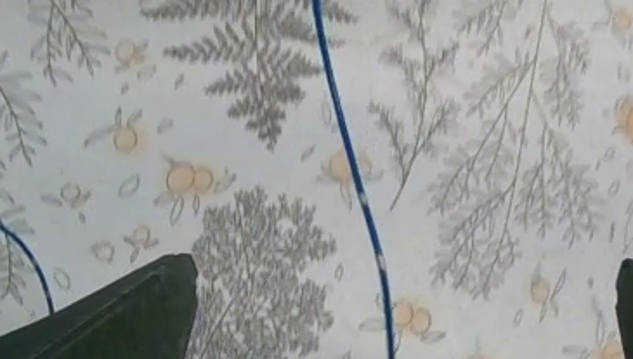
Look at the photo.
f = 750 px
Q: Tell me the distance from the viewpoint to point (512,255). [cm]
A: About 29.5 cm
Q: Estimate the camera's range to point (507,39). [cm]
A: About 31.6 cm
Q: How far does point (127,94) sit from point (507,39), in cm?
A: About 15.7 cm
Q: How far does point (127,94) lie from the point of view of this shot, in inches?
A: About 11.3 in
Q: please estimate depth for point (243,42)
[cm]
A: About 29.8 cm
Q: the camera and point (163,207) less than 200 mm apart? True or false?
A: False
